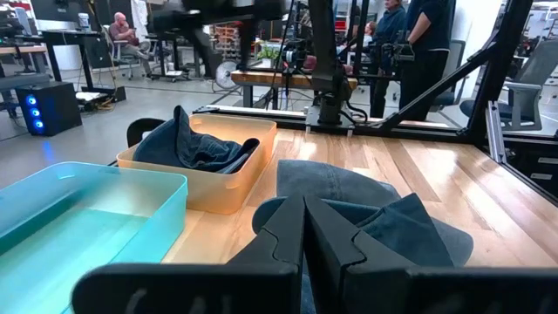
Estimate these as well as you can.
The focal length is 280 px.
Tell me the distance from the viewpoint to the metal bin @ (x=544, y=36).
I don't see any metal bin in this image.
